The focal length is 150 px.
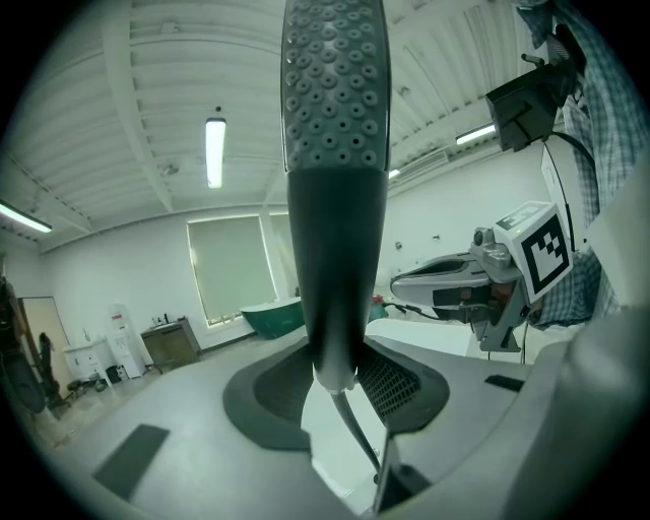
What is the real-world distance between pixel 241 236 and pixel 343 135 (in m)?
3.648

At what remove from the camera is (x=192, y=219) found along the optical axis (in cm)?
246.7

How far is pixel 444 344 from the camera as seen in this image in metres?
0.719

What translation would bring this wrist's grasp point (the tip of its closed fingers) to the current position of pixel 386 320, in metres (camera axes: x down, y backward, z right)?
(0.478, -1.074, 0.473)

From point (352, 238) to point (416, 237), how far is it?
14.726 feet

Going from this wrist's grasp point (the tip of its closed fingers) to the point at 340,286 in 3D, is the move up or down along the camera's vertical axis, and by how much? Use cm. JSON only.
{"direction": "up", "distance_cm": 3.9}

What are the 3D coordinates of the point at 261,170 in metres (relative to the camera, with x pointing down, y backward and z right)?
(-1.513, -2.316, -1.169)

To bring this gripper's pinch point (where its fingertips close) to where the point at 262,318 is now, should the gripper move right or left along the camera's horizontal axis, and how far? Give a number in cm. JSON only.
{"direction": "left", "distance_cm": 115.4}

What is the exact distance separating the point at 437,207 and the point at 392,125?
2400mm

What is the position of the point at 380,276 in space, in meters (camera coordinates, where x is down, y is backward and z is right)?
(0.585, -4.411, 1.533)

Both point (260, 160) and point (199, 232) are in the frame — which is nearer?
point (260, 160)

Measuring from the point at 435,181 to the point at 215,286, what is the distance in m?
5.531

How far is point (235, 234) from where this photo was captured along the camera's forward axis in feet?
9.951

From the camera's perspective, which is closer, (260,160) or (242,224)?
(260,160)

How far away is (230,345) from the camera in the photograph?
2443 mm

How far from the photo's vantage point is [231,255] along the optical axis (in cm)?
293.2

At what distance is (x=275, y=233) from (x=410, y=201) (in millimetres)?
3623

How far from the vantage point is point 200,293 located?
2460 millimetres

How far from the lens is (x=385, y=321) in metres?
1.184

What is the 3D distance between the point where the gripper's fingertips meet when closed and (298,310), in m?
2.976

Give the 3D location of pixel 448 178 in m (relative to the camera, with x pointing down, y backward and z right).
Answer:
(-1.883, -2.850, 2.839)

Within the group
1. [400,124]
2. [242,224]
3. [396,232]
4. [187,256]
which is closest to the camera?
[400,124]

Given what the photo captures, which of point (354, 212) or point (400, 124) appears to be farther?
point (400, 124)

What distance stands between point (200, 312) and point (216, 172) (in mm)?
2517

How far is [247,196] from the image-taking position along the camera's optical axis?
294.0cm

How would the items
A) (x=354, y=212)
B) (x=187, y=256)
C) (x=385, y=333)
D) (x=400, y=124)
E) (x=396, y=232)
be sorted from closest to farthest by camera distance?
(x=354, y=212) → (x=385, y=333) → (x=400, y=124) → (x=187, y=256) → (x=396, y=232)

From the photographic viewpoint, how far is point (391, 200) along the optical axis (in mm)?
4130
